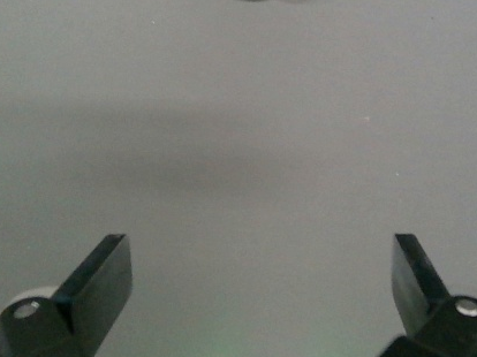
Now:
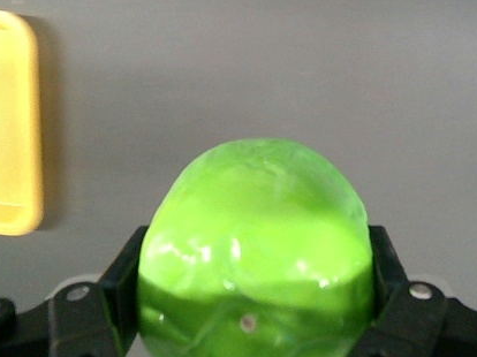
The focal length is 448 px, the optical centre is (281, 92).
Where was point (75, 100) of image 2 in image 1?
out of view
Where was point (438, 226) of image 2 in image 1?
[296, 114]
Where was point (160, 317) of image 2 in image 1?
moved
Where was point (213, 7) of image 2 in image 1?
out of view
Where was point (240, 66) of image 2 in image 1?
out of view
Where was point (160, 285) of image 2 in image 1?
moved
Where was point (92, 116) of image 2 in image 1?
out of view
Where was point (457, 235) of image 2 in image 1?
[315, 122]
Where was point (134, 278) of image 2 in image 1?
on the gripper
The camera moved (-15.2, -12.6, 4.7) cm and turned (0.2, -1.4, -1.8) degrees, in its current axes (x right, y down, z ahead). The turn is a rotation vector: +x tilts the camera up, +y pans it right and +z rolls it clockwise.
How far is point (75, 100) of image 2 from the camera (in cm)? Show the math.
Match in image 1: out of view, so can't triangulate
Depth: about 51.4 cm
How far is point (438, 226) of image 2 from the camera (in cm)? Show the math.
Match in image 1: (296, 114)
Lens distortion: small
Corrected for the turn = (296, 114) rotated by (-0.2, 1.4, 1.8) degrees = (306, 116)
Disparity in x = 306 - 438 = -132 px
Pixels from centre = 306 - 281 = 25 px
Depth = (focal length * move right - pixels from centre * move ahead) / disparity = (448 * (-15.2) - 25 * 4.7) / (-132) = (-6809.6 - 117.5) / (-132) = -6927.1 / (-132) = 52.5 cm
